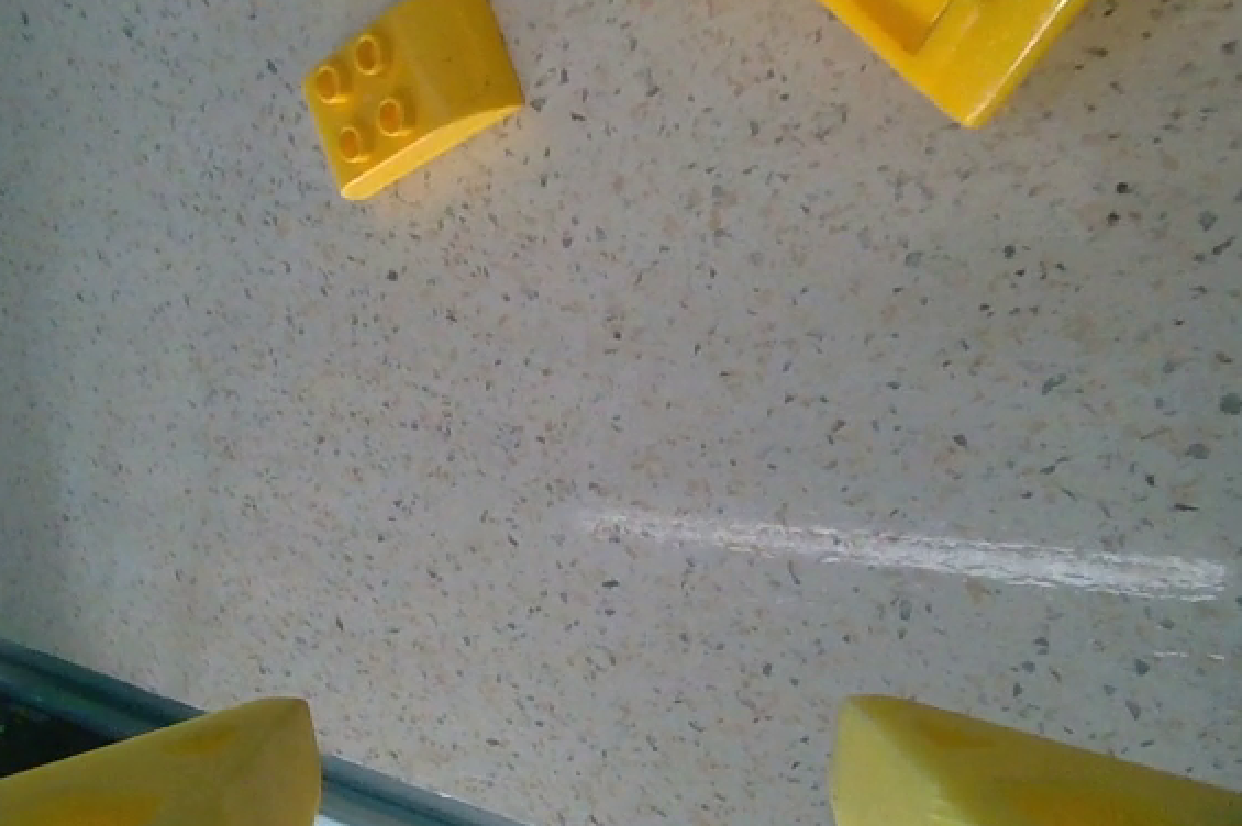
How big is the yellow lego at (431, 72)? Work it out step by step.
Actual size ≈ 5.7 cm
Endpoints: (321, 137), (501, 31)
Size in pixels = √((501 - 321)² + (137 - 31)²) = 209 px
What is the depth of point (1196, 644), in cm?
16.9
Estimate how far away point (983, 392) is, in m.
0.178
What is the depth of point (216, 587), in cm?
35.9
